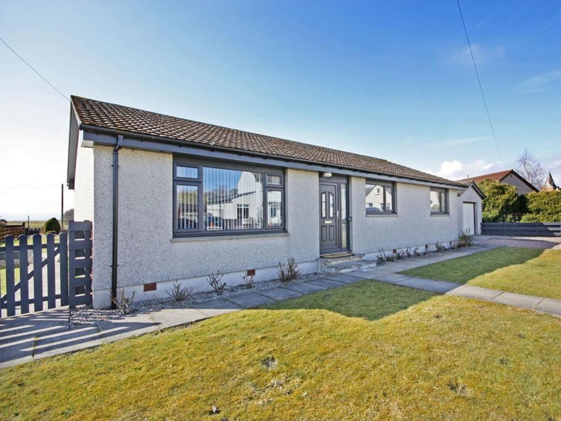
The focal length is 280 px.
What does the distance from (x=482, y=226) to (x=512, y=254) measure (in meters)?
13.1

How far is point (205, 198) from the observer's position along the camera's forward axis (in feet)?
22.5

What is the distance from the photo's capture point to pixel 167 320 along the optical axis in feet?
15.8

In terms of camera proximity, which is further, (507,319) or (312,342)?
(507,319)

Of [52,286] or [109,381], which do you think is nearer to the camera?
[109,381]

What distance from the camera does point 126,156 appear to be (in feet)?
18.9

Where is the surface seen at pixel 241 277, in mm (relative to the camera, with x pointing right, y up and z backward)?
(-1036, -1760, -7289)

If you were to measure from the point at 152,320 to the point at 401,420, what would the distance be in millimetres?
4134

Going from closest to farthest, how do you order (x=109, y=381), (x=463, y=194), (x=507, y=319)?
(x=109, y=381) → (x=507, y=319) → (x=463, y=194)

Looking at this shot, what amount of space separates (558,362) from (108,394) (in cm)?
498

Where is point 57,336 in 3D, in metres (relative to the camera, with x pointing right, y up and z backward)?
(-3.40, -1.92, -4.21)

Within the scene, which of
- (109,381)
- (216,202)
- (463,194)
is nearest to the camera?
(109,381)

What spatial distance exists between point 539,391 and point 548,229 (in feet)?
79.0

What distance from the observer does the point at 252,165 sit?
25.3 ft

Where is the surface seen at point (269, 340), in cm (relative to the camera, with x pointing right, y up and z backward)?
(-15, -185, -394)

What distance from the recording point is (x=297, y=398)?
2641mm

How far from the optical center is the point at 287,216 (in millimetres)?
8305

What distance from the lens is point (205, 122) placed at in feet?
34.6

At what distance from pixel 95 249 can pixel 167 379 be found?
139 inches

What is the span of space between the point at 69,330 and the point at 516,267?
12187 millimetres

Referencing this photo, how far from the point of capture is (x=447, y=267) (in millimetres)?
9297

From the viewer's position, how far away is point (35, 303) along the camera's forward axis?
521 cm

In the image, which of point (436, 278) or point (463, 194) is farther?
point (463, 194)
